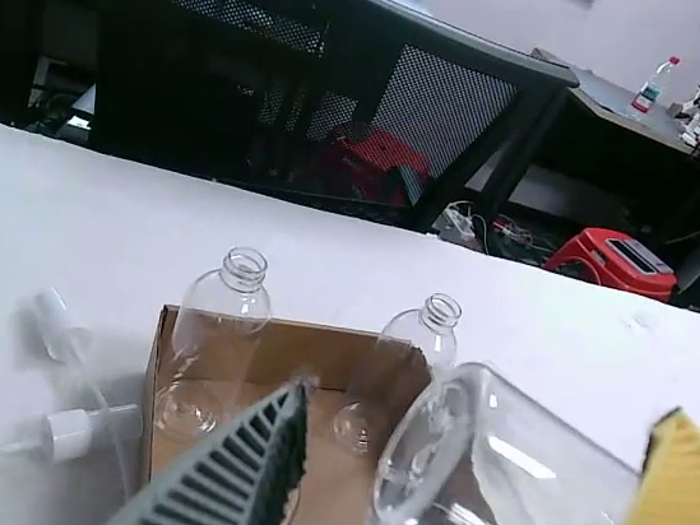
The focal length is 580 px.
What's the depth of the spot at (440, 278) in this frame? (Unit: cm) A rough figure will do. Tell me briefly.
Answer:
The camera is separated from the spot at (440, 278) by 51 centimeters.
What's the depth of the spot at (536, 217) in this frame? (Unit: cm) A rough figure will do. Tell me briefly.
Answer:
The camera is separated from the spot at (536, 217) by 237 centimeters.
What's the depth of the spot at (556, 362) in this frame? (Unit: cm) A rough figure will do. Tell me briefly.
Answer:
The camera is separated from the spot at (556, 362) by 49 centimeters.
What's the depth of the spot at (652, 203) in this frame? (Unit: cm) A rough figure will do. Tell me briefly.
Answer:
The camera is separated from the spot at (652, 203) by 237 centimeters.
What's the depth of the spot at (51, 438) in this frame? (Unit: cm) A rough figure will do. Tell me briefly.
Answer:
The camera is separated from the spot at (51, 438) by 26 centimeters.
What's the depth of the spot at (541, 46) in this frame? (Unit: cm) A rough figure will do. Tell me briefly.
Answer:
The camera is separated from the spot at (541, 46) by 226 centimeters.
